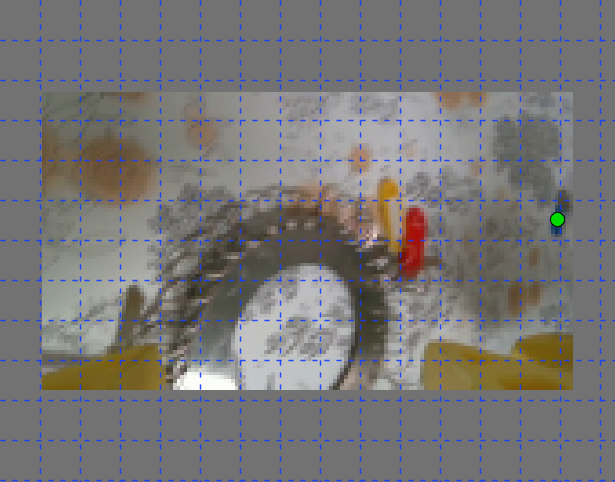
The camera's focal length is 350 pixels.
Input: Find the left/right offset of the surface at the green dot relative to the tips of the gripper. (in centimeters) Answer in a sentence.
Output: Measured sideways from the fingers, the position of the surface at the green dot is 30.2 cm right.
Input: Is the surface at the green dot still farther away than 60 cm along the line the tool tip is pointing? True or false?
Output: false
